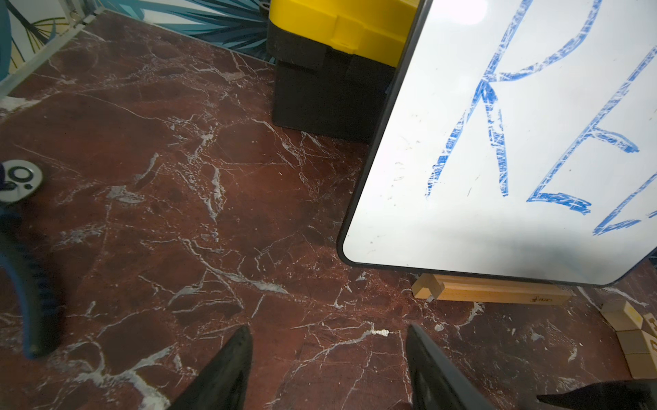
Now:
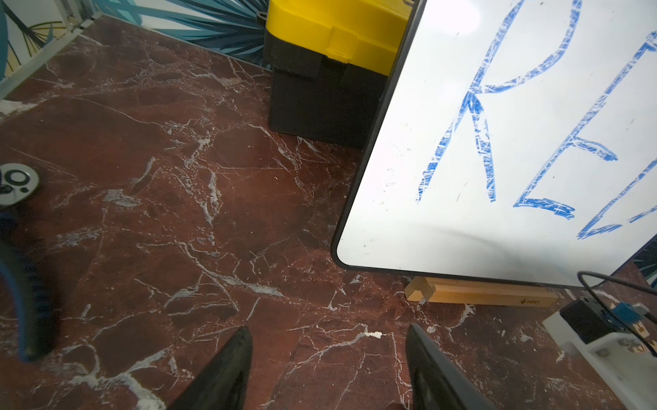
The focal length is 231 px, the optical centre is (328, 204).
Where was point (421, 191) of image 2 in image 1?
[430, 185]
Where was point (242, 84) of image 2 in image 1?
[245, 78]
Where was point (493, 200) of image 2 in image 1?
[505, 195]
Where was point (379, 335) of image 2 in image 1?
[386, 333]
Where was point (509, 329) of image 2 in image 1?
[519, 327]
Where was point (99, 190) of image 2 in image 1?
[102, 186]
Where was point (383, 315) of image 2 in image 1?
[389, 313]
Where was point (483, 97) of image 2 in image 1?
[498, 86]
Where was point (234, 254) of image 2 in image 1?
[238, 250]
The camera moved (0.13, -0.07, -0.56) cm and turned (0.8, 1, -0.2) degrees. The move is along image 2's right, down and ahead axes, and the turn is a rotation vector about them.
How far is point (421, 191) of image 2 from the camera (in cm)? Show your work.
In image 1: (430, 185)
Lens distortion: small
With the camera's turn undone = (430, 185) rotated by (-0.8, -1, 0.2) degrees = (425, 189)
Parallax in x = 425 - 421 = 4 px, too small to triangulate
Depth ≈ 19.2 cm
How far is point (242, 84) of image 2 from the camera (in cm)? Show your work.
In image 1: (245, 78)
Lens distortion: small, but non-square pixels can throw off triangulation
Depth ≈ 38.1 cm
